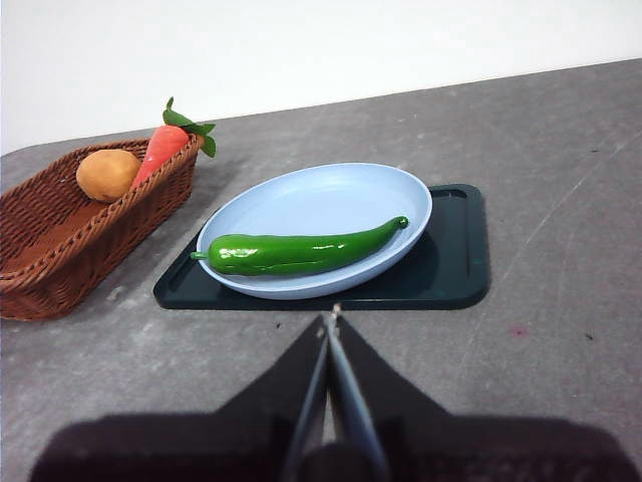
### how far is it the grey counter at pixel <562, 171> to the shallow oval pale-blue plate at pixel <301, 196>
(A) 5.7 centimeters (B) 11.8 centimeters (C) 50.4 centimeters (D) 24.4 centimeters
D

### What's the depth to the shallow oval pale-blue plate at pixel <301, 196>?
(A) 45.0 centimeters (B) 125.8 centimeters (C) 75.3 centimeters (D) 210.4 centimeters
A

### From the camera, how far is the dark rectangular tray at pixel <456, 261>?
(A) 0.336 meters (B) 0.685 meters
A

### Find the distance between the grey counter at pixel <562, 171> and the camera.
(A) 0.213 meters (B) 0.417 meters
B

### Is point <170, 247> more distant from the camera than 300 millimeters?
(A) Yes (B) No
A

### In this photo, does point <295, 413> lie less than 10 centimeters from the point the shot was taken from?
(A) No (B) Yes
B

